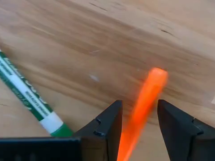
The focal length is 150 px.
Is the white-bodied green marker located at (22, 91) rightward of where the gripper currently is?
A. No
B. Yes
Answer: A.
Gripper-frame vertical error to the white-bodied green marker located at (22, 91) in cm?
Answer: Up: 1.7 cm
Left/right offset of the orange marker located at (144, 105) with respect to the end effector in cm?
Answer: Right: 0.2 cm
